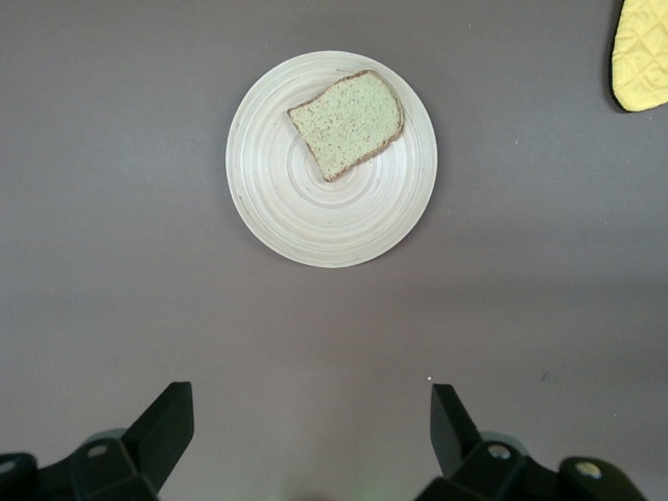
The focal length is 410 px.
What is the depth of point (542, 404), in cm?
66.6
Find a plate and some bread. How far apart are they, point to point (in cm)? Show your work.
Plate: at (339, 223), depth ≈ 61.1 cm
Bread: at (351, 120), depth ≈ 56.8 cm
Offset in the image plane ≈ 14.3 cm
Depth offset = 61.1 − 56.8 = 4.3 cm
Straight-line distance = √(offset in the image plane² + depth offset²) = √(14.3² + 4.3²) = 14.9 cm
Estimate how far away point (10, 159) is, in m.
0.624
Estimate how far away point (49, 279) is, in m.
0.653
